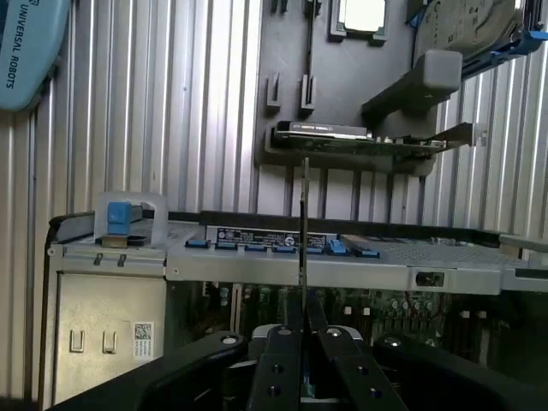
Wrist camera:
1. Need the camera-distance difference: the surface at 330,99 minus the surface at 397,350.
Roughly 27.8 centimetres.
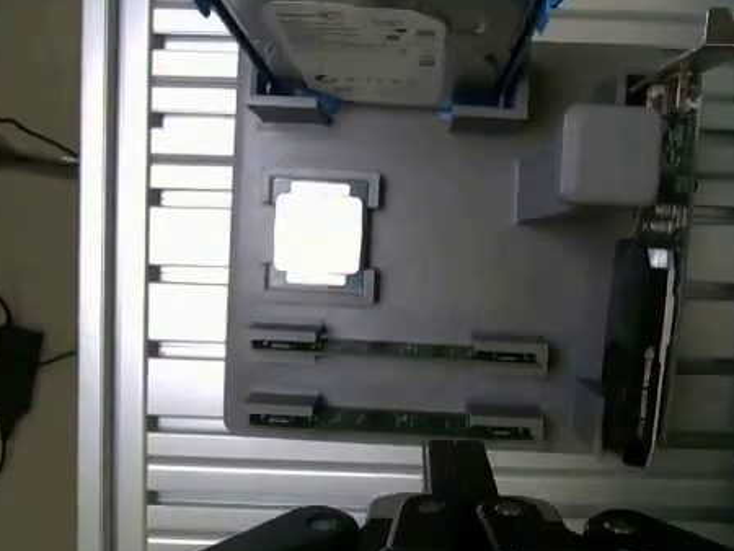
2. Need the camera-distance difference: the surface at 506,458 minus the surface at 519,0.
Roughly 14.4 centimetres.
